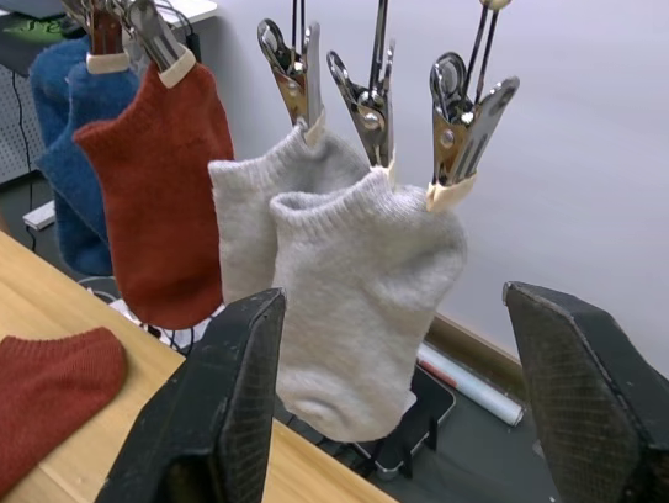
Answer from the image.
Q1. Distance between pixel (85, 105) and the grey socks at pixel (356, 287) please
A1. 18.4 cm.

Q2. Nearer to camera: pixel (420, 307), or pixel (85, 105)?
A2. Pixel (420, 307).

Q3. What's the distance from my viewpoint to the grey socks at pixel (356, 287)?
A3. 22.9 cm.

Q4. What's nearer the camera in this picture, pixel (27, 278) or pixel (387, 167)?
A4. Pixel (387, 167).

Q5. Of pixel (380, 456) and pixel (139, 88), which is a longer way from the camera?
A5. Pixel (380, 456).

